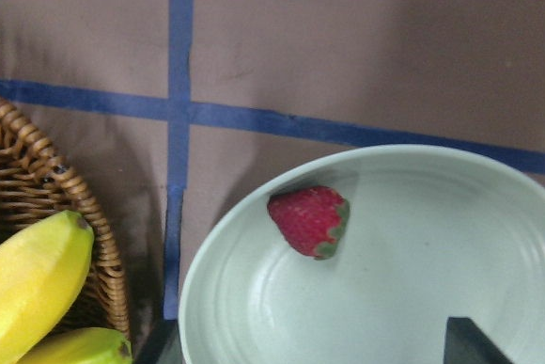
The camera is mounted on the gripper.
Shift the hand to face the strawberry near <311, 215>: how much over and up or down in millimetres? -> 1 right; 36 up
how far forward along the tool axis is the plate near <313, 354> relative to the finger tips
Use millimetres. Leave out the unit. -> 75
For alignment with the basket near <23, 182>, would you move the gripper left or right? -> left
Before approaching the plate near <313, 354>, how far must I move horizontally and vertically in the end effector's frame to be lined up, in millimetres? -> 5 right; 50 down
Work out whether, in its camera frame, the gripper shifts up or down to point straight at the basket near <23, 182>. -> up
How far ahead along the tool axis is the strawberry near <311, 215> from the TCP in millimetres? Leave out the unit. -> 30
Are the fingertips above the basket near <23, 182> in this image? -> no
